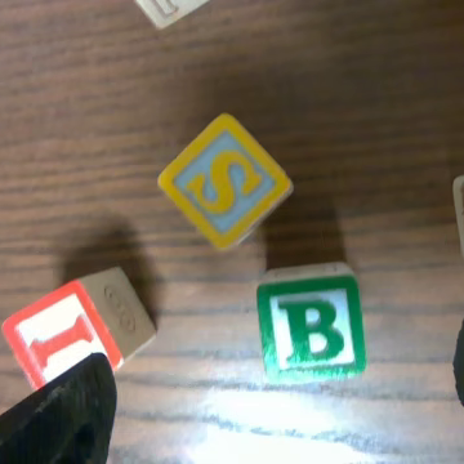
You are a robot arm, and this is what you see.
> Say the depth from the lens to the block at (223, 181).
Close to 12.2 centimeters.
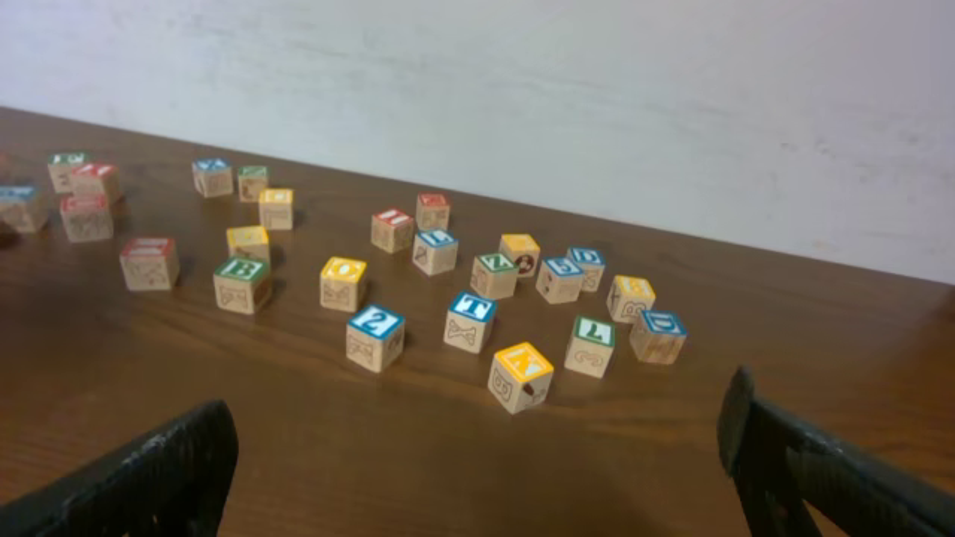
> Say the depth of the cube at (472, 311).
Close to 35.4 centimeters.
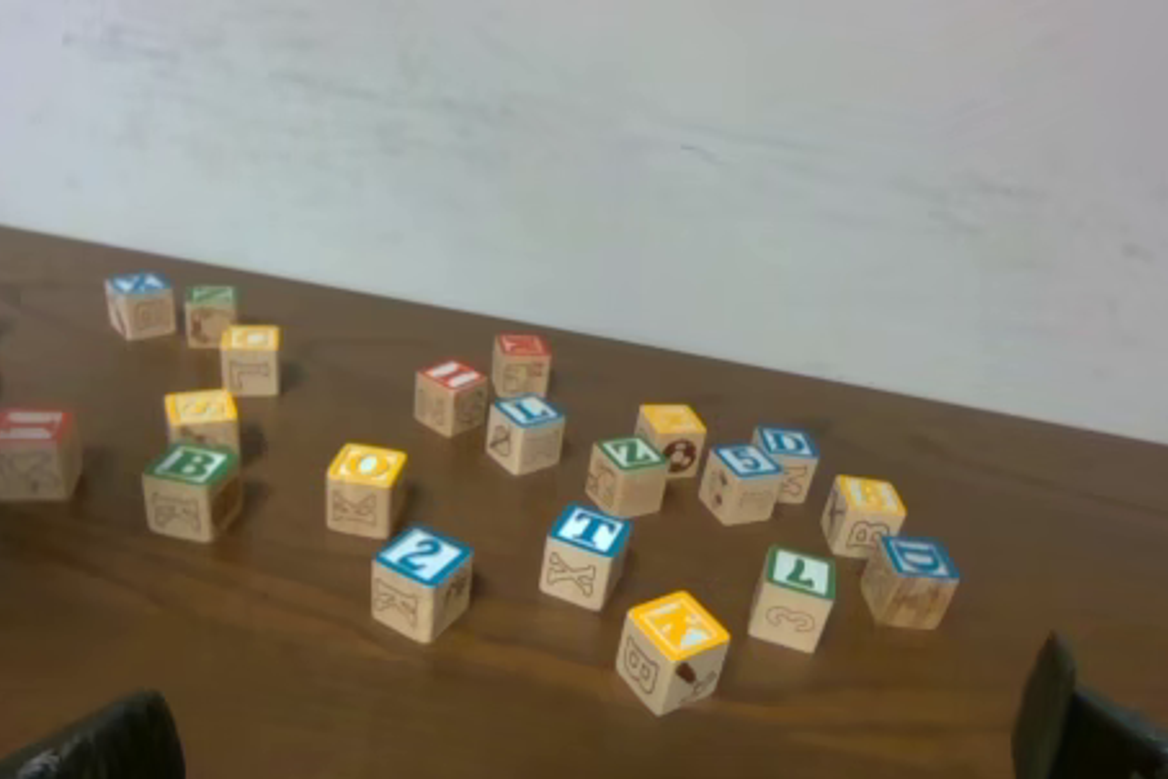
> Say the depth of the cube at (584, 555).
Close to 35.0 centimeters.
